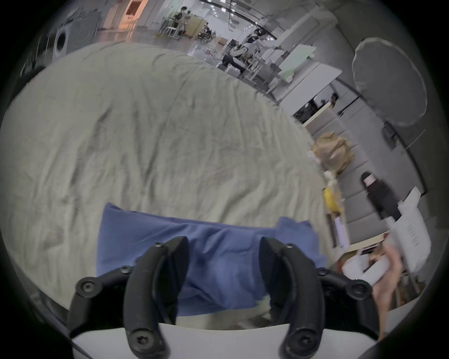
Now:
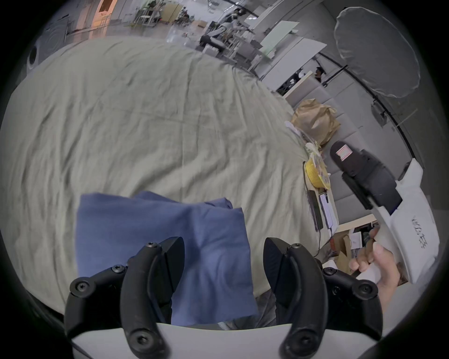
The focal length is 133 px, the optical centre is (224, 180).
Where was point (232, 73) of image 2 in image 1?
[265, 103]
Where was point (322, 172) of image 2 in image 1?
[338, 198]
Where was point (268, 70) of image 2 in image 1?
[285, 94]
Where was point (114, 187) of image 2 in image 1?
[205, 206]
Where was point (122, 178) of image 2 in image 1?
[210, 199]
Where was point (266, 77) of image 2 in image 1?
[283, 101]
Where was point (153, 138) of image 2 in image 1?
[227, 165]
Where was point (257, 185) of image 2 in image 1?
[295, 209]
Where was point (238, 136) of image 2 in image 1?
[280, 168]
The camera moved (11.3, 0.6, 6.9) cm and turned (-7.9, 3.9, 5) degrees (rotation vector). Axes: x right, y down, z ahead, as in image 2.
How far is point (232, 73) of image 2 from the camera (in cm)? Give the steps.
In image 1: (265, 103)
Lens distortion: too large to triangulate
Estimated depth: about 60.7 cm
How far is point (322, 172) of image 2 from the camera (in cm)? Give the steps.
In image 1: (338, 198)
Lens distortion: too large to triangulate
Estimated depth: about 51.2 cm
